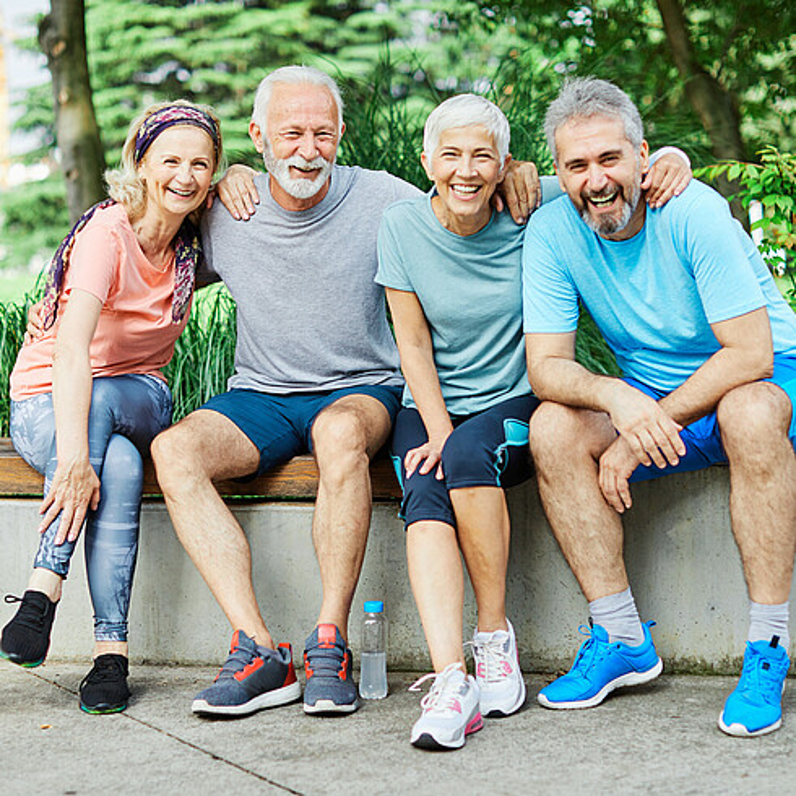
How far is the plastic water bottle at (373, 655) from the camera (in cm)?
297.5
